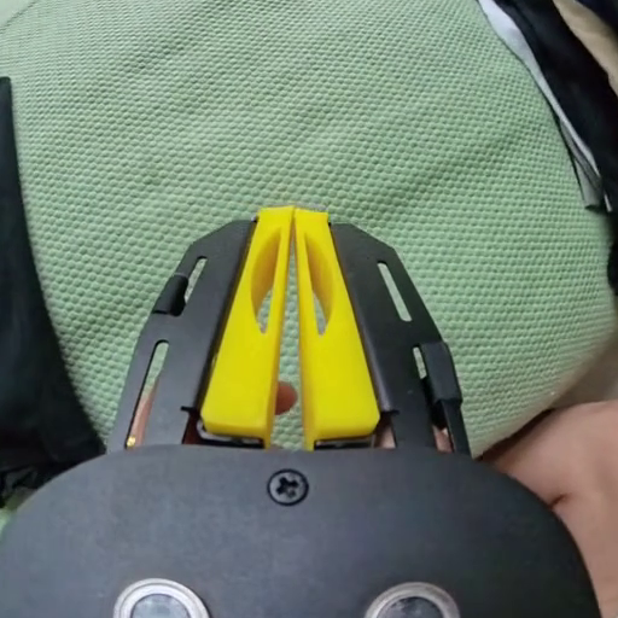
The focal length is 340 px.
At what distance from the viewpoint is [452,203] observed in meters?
0.25

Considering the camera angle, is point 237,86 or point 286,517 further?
point 237,86

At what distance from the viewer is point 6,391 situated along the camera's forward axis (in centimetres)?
19.3

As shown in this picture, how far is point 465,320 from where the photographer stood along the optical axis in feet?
0.81

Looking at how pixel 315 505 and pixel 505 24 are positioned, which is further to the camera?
pixel 505 24

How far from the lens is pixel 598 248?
26.0cm

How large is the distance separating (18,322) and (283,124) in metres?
0.26

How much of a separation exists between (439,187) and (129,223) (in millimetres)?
246

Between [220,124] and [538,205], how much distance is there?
28.9 centimetres

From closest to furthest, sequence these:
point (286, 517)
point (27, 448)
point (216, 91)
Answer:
point (286, 517) < point (27, 448) < point (216, 91)

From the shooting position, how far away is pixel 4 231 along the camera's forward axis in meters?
0.20

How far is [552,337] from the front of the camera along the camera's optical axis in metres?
0.26

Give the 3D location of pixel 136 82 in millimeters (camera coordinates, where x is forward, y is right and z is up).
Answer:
(226, -152, 190)

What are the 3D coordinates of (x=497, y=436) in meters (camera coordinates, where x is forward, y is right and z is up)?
(0.268, 0.163, -0.118)

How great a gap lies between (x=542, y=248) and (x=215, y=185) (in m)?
0.28

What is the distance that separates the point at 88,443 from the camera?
210 mm

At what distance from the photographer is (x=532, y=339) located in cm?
25.5

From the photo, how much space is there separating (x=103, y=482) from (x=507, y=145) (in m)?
0.35

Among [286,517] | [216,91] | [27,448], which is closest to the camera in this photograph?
[286,517]

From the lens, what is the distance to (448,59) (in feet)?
0.83

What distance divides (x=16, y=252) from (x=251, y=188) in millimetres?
195

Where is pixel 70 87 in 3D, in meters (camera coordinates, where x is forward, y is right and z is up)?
(0.217, -0.223, 0.191)
